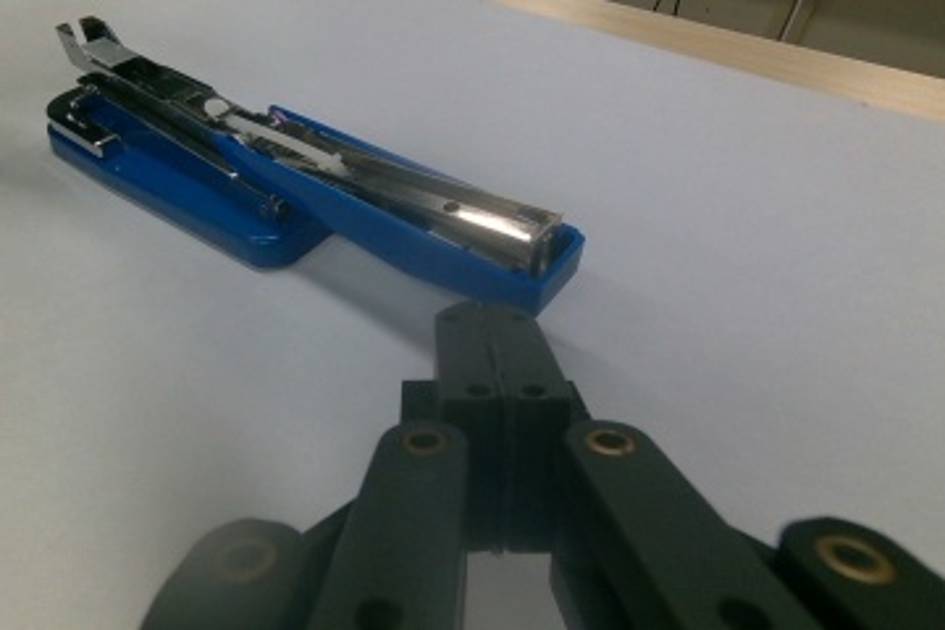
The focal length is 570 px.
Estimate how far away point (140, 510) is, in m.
0.127
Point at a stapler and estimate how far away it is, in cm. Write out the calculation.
Location: (261, 179)
Endpoints: (267, 266), (326, 126)
Apparent size = √((326 − 267)² + (266 − 126)²) = 152 px
Physical size ≈ 4.6 cm
Depth = focal length × physical size / apparent size = 570 × 4.6 / 152 = 17.2 cm
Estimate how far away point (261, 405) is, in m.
0.146
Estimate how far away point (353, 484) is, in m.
0.131
